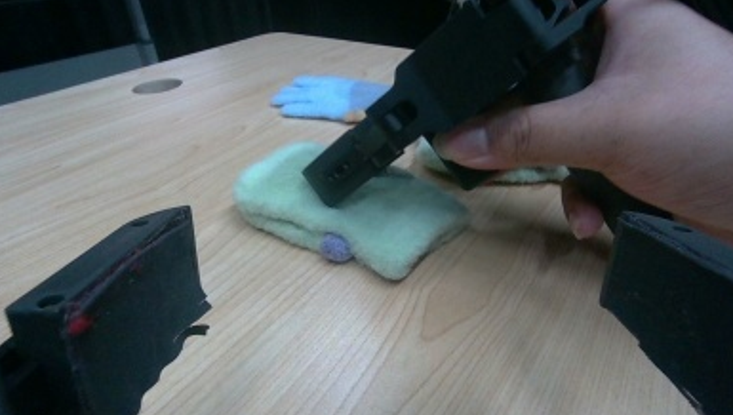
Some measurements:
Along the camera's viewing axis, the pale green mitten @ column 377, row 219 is 192 mm out.
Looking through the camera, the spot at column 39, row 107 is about 393 mm away.
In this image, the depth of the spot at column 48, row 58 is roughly 1308 mm.
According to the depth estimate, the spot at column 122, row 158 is 294 mm from the camera.
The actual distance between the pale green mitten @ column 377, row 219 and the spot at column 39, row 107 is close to 393 mm.
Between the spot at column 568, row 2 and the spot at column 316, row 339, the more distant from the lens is the spot at column 316, row 339.
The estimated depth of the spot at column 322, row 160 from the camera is 191 mm.
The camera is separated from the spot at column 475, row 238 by 207 mm.
